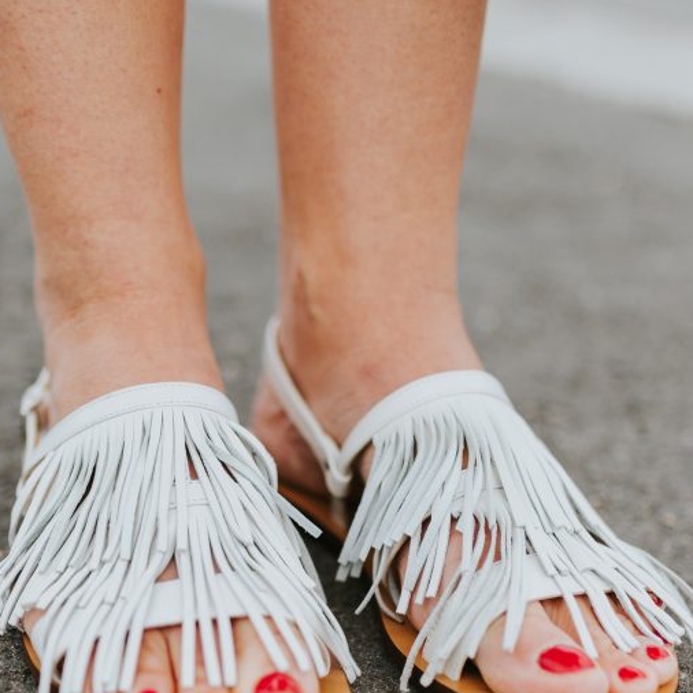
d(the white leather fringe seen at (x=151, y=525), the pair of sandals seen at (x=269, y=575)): 4.2 cm
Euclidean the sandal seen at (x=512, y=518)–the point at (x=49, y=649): 16.0 cm
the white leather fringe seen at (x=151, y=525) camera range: 62.5 cm
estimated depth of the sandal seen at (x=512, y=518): 64.2 cm
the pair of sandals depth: 62.0 cm
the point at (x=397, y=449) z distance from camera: 66.7 cm
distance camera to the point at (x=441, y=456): 65.8 cm
